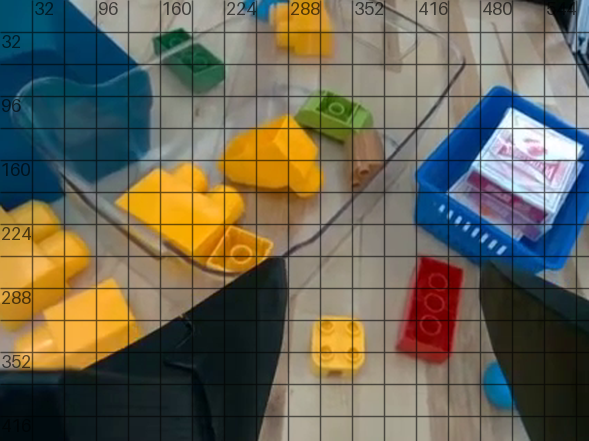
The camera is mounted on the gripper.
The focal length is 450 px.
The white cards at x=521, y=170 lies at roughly 0.332 m from the camera.
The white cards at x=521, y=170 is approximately 0.067 m in width.
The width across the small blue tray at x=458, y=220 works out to 0.117 m.
